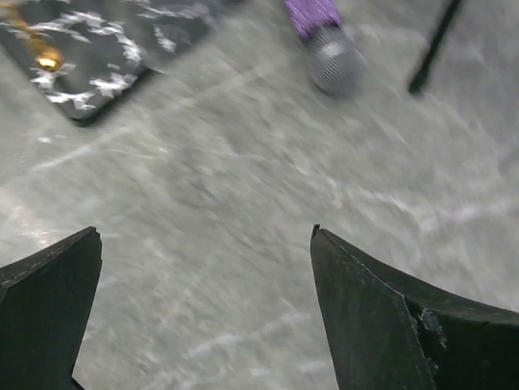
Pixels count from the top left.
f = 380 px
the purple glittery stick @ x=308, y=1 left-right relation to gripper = right
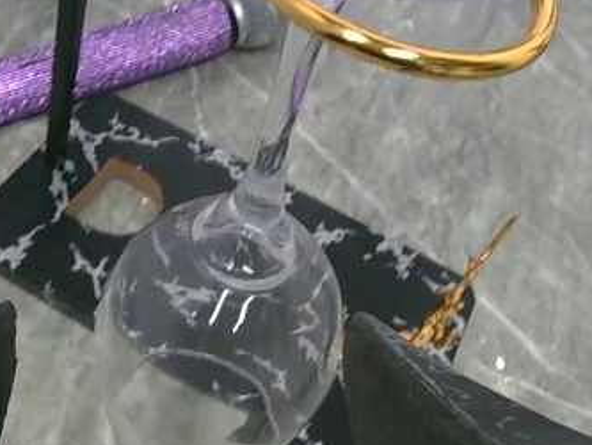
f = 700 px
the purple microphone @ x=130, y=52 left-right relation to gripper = left
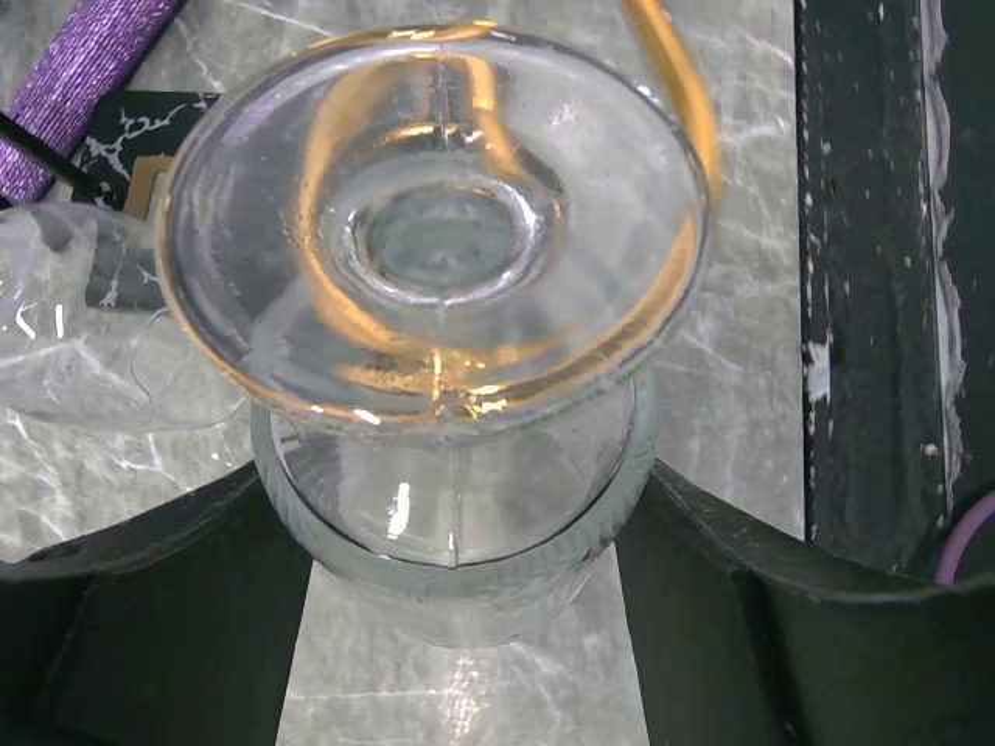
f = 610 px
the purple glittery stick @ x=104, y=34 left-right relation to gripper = left
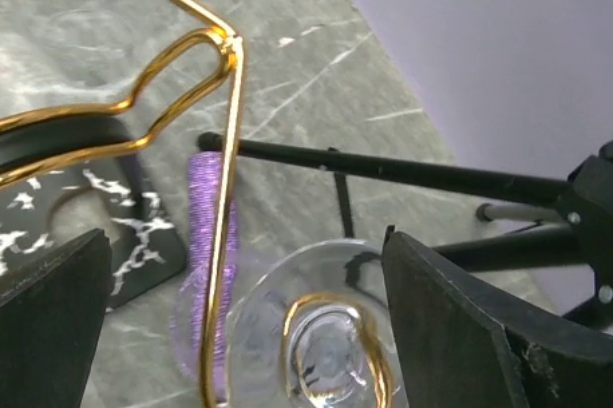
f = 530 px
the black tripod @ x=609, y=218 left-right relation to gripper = right
